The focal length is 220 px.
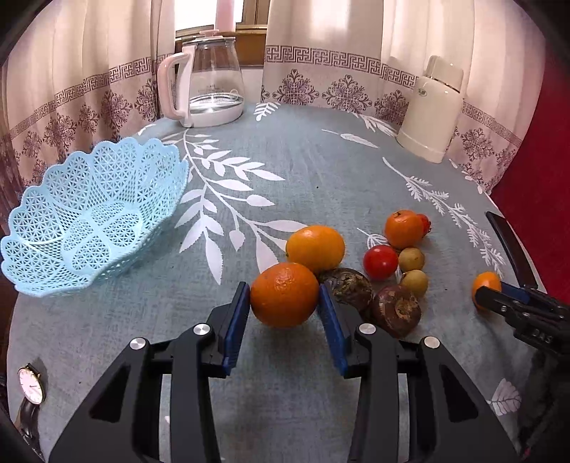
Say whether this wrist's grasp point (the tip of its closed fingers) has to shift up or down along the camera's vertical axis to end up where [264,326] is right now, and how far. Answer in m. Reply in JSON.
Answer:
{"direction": "down", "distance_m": 0.027}

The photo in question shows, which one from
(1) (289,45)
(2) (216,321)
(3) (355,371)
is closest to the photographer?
(3) (355,371)

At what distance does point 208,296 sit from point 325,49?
649mm

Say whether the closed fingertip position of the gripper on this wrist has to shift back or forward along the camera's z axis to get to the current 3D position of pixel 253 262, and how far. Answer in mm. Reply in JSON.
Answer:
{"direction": "forward", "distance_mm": 43}

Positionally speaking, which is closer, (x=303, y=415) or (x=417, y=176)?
(x=303, y=415)

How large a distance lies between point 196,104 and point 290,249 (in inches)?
15.45

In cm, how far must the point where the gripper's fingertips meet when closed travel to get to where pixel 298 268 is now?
2.0

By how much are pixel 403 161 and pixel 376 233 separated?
22.8 cm

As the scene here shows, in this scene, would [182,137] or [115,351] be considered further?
[182,137]

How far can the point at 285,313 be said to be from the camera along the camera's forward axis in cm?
10.9

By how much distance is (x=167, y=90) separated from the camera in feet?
0.93

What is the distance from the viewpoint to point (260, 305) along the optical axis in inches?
4.38

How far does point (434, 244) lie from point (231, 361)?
23.8cm

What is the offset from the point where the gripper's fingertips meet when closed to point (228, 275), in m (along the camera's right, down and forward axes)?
(-0.041, -0.002, 0.032)

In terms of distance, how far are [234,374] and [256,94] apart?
653mm

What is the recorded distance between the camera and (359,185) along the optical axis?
0.875 ft

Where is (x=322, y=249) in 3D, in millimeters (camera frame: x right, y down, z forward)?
(29, 12, 154)

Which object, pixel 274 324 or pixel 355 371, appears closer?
pixel 355 371

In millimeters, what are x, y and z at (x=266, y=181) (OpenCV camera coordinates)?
(-19, -61, 252)

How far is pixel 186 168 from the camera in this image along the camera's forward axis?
0.18 meters

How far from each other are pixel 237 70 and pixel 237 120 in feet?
0.39

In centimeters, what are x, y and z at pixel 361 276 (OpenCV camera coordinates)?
(5.4, 3.0, 14.3)

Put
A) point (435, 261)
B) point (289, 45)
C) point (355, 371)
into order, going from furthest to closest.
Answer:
point (289, 45) > point (435, 261) > point (355, 371)

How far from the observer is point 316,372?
0.378 ft

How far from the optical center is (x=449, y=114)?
309 mm

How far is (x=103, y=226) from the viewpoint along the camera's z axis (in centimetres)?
16.9

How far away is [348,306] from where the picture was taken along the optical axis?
9.5 centimetres
